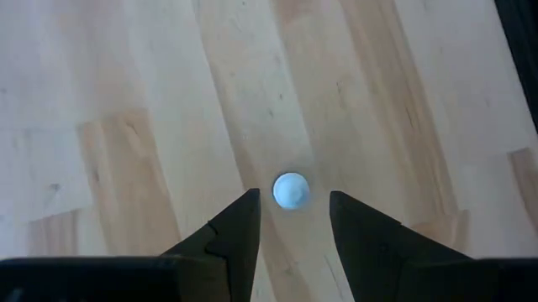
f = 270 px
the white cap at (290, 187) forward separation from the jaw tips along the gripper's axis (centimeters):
2.1
